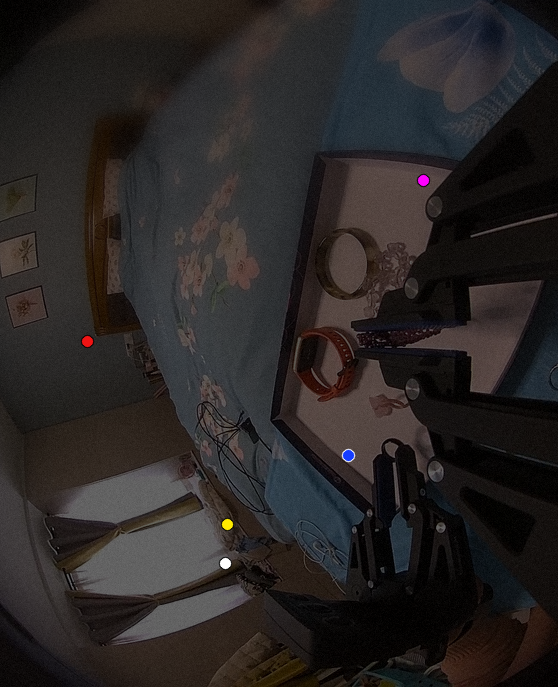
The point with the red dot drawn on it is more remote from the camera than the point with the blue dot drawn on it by 61 inches.
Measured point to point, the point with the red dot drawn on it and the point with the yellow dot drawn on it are 78 inches apart.
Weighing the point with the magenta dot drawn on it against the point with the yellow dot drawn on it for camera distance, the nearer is the point with the magenta dot drawn on it.
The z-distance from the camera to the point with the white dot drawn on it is 64 inches.
